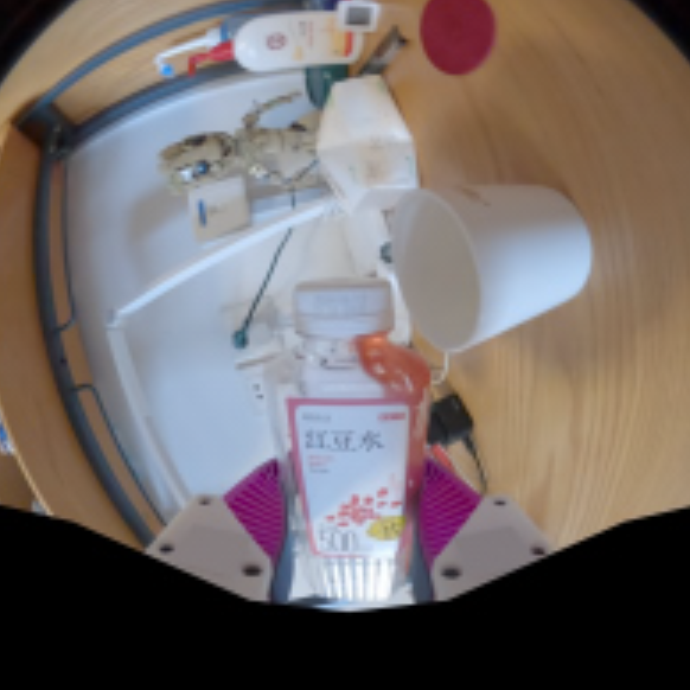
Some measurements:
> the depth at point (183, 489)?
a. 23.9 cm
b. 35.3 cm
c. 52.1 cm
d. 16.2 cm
b
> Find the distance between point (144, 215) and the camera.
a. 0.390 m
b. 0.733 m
a
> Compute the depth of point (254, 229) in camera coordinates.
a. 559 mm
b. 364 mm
b
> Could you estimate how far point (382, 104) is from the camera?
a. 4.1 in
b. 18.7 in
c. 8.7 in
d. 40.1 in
c
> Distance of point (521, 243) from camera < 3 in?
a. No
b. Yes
a
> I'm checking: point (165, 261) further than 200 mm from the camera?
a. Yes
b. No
a
